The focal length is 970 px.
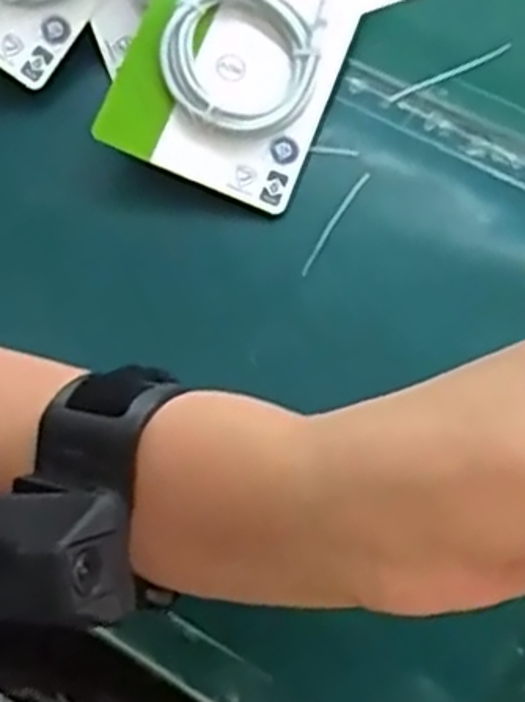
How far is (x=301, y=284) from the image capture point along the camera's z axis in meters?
0.460

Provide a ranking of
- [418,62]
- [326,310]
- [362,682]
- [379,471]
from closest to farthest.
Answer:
1. [379,471]
2. [362,682]
3. [326,310]
4. [418,62]

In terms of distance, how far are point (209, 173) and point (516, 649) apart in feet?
0.821

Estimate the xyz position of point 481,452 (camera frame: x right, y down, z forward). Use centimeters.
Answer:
(5.4, 2.5, 24.5)

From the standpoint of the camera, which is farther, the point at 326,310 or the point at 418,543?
the point at 326,310

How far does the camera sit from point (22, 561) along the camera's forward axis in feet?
0.801

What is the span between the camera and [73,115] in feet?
1.652

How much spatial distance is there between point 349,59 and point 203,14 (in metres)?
0.080

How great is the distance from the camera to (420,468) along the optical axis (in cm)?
24.6

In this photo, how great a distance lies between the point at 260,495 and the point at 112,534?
0.131ft

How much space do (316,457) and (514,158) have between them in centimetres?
28.2

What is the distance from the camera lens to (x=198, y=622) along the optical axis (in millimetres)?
412

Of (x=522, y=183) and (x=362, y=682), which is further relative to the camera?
(x=522, y=183)

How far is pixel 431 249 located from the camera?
1.527 feet

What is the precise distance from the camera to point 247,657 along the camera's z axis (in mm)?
409

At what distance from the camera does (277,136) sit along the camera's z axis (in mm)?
476

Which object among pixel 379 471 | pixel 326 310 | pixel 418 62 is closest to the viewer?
pixel 379 471

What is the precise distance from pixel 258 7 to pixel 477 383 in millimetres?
297

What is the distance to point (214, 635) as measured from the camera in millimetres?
412

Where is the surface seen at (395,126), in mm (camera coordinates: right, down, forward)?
(68, -115, 494)

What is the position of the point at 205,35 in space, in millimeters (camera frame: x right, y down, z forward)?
(-29, -160, 482)

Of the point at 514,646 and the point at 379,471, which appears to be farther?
the point at 514,646

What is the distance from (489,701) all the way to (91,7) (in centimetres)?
37.9
